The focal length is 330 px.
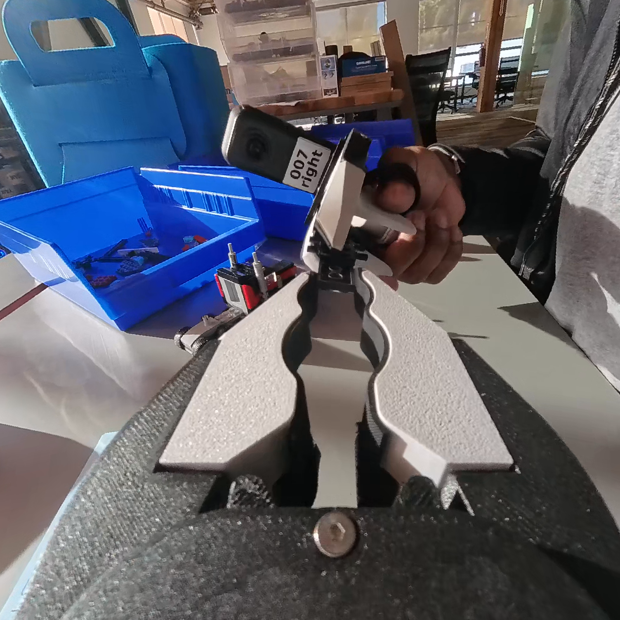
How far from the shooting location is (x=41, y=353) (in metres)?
0.342

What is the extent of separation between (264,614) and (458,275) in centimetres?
36.7

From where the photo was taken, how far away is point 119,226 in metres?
0.572

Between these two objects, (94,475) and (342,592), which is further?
(94,475)

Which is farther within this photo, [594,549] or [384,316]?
[384,316]

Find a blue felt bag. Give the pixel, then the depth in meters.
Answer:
(101,93), 0.552 meters

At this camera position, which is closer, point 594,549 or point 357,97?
point 594,549

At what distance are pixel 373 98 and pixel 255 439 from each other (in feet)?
5.653

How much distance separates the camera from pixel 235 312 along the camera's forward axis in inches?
12.52

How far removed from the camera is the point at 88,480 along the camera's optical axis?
66 mm

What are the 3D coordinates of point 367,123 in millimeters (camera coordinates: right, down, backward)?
(133, -410, -716)

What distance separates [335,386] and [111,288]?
0.226 meters

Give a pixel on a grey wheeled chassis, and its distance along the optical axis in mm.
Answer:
(203,331), 295 mm

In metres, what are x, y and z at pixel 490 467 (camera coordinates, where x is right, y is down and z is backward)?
(0.035, 0.030, -0.061)

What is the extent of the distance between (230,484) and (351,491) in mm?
142

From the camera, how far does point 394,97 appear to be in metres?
1.476

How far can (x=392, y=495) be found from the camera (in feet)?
0.572

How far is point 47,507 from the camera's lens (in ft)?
0.683

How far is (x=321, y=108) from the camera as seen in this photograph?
1.496 metres
